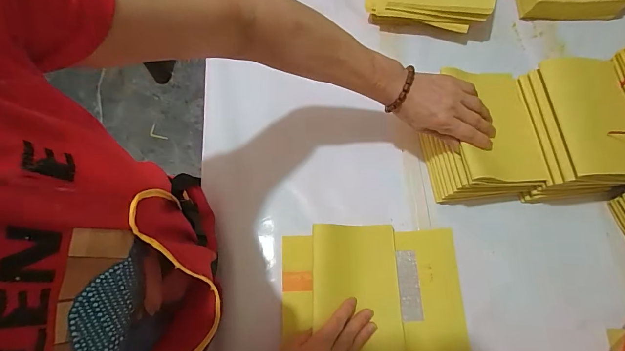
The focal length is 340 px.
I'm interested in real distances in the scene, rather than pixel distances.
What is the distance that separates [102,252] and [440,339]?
1.247ft

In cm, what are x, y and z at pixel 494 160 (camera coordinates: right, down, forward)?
(23.1, -1.9, 42.5)

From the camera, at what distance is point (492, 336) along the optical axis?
426mm

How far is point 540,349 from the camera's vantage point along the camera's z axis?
1.351ft

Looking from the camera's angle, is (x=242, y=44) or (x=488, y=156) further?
(x=488, y=156)

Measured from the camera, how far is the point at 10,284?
17.5 centimetres

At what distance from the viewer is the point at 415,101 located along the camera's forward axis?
1.293ft

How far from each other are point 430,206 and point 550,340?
217 mm

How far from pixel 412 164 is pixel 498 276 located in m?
0.191

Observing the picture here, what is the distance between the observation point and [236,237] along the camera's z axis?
487 mm

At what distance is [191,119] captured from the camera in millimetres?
1516

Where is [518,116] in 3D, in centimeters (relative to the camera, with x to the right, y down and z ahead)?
(27.4, -7.8, 44.7)

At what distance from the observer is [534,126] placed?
1.451ft

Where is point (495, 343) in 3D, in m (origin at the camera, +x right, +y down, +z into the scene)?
(0.231, 0.212, 0.423)

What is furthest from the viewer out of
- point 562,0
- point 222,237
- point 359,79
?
point 562,0

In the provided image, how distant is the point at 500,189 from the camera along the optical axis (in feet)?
1.504

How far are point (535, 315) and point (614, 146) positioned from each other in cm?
22.6

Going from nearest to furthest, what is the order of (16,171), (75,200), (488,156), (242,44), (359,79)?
(16,171)
(75,200)
(242,44)
(359,79)
(488,156)

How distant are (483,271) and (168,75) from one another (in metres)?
1.587

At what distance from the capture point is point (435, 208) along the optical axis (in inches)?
19.38

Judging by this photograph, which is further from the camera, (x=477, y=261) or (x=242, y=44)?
(x=477, y=261)

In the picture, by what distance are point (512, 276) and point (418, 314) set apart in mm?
142

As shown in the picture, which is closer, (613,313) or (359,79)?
(359,79)
